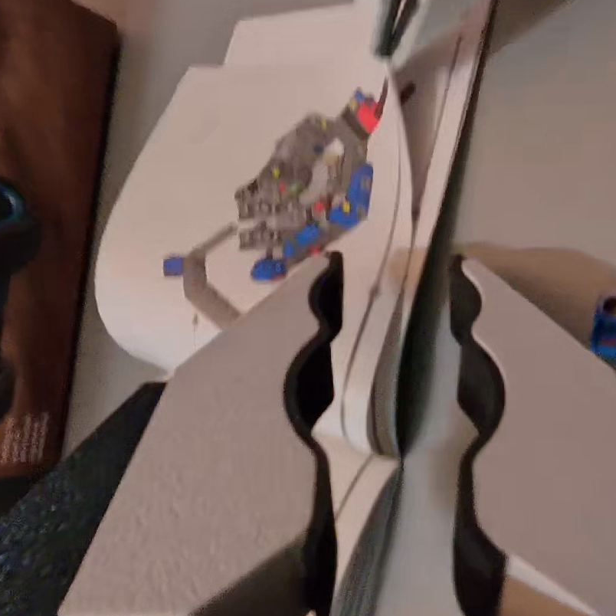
What is the depth value of pixel (158, 604) (cm)? Leave out the unit.
6.7

I'd like the distance from the camera to pixel (195, 152). (Unit: cm) Leave out the unit.
22.0

For pixel (32, 508) and pixel (615, 11), which is farther from the camera?
pixel (615, 11)

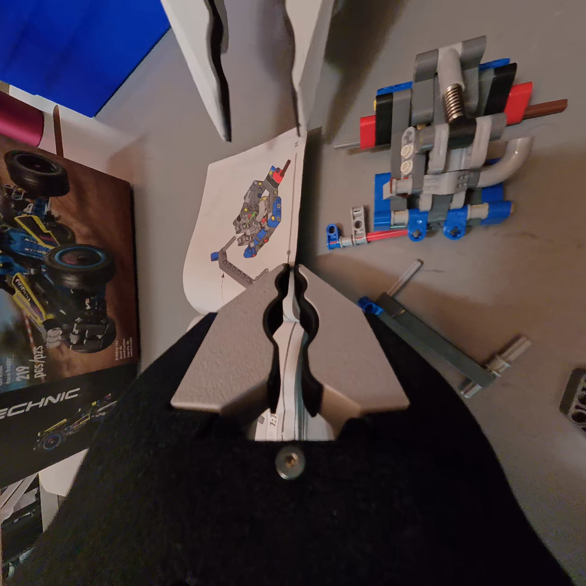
What is the depth value of pixel (388, 293) (cm)? Leave out the unit.
14.1

I'd like the distance from the camera to pixel (440, 432). (Unit: cm) Leave out the unit.
5.9

For pixel (154, 354) and pixel (272, 208), which is farther from the camera?
pixel (154, 354)

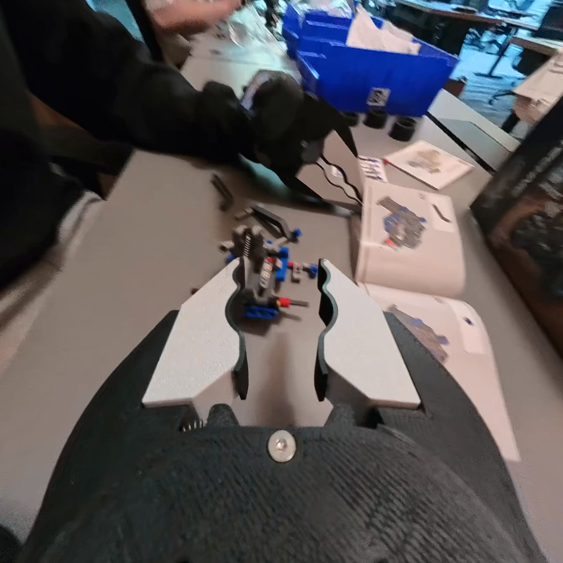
What is the depth value of pixel (20, 495) (cm)? Leave out the unit.
12.5

I'd like the distance from the camera to pixel (76, 252). (Unit: cm) Leave out the unit.
22.1

For pixel (279, 274) and pixel (38, 190), which is farther from the camera?
pixel (38, 190)

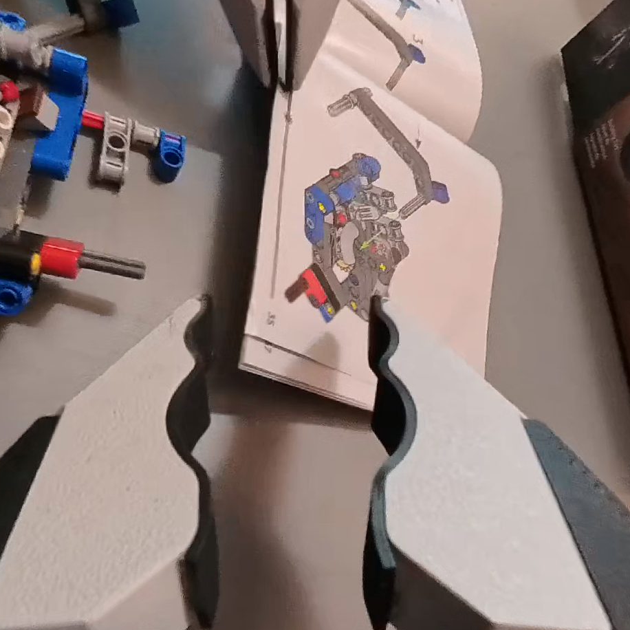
What is the depth value of pixel (420, 73) (cm)? Leave out the unit.
23.5

I'd like the distance from the camera to pixel (196, 67). (Unit: cm) Leave out the unit.
20.0

For pixel (63, 212) and pixel (451, 489), which is farther from the camera?
pixel (63, 212)

